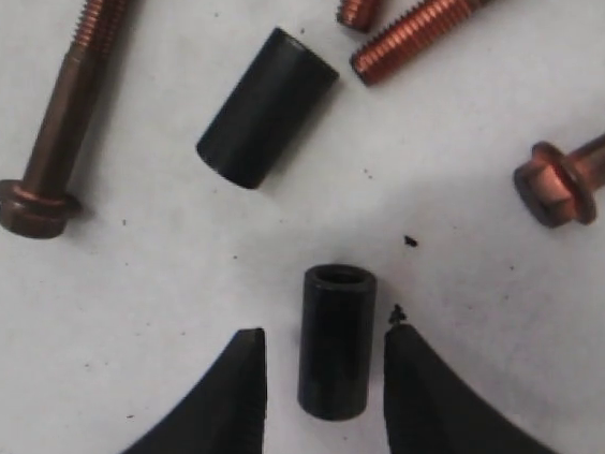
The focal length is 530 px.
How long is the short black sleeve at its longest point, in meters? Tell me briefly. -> Looks like 0.037 meters.
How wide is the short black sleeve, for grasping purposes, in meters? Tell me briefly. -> I'd put it at 0.017 meters.
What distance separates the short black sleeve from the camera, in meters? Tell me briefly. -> 0.125 meters.
